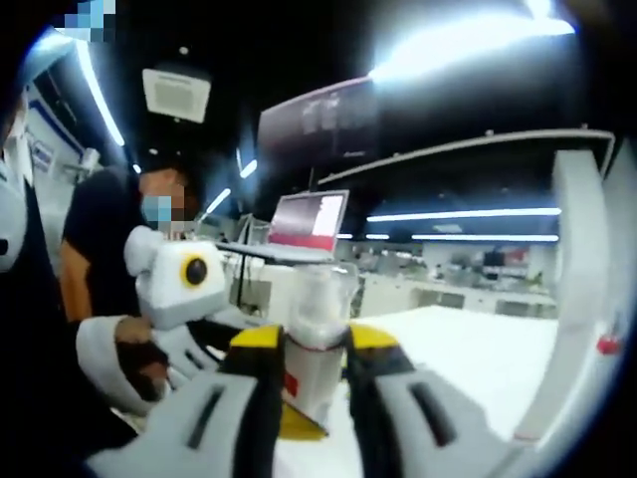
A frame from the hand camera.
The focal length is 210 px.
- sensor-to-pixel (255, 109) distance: 2.4 m
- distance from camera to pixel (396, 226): 5.0 m
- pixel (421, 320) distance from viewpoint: 0.7 m
